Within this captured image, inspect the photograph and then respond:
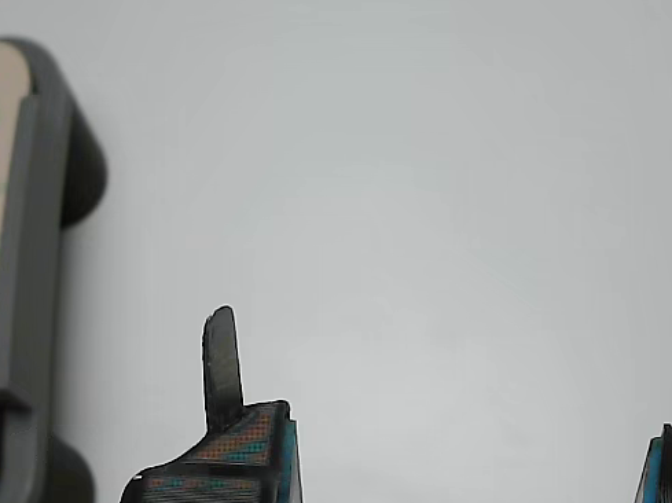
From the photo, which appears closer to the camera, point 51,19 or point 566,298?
point 566,298

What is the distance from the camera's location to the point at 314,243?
1.050ft

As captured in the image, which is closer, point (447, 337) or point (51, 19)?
point (447, 337)

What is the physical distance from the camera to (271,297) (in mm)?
314

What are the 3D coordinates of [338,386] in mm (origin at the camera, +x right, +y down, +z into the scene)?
(1, 43, 298)

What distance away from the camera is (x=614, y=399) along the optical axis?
28.4cm

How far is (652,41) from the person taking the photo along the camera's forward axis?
33.8 centimetres

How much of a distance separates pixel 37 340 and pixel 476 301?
13.9cm

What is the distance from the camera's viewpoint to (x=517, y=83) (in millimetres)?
337

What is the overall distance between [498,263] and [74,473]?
0.508ft

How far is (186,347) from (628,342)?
145 mm

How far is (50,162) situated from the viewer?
27.6cm

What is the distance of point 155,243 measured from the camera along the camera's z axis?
1.073 feet

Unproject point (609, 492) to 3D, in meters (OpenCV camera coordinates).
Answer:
(0.083, 0.074, 0.272)

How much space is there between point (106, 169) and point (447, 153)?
0.124m

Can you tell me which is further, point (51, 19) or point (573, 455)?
point (51, 19)

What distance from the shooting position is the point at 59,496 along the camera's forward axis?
27.4 centimetres

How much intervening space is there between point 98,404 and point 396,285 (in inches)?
4.24

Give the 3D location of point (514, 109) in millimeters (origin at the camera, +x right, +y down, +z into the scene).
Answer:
(64, -51, 332)

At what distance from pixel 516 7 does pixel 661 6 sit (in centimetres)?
6.0

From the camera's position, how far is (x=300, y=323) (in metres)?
0.309
